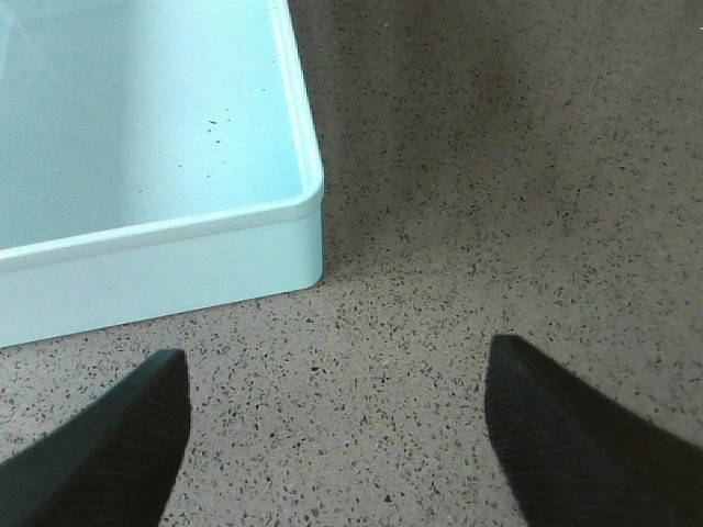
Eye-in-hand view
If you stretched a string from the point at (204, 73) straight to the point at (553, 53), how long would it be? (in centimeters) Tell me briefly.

The 3D distance between the point at (204, 73) and the point at (553, 53) comes to 25.9 cm.

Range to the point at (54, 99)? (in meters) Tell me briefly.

The point at (54, 99) appears at a camera distance of 0.400 m.

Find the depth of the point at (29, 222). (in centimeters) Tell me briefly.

The camera sees the point at (29, 222) at a depth of 34.4 cm.

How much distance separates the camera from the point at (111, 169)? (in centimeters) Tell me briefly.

The depth of the point at (111, 169) is 36.4 cm.

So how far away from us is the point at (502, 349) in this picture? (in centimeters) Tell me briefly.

From the viewpoint of this photo, the point at (502, 349) is 10.4 cm away.

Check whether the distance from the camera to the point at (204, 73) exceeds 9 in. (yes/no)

Yes

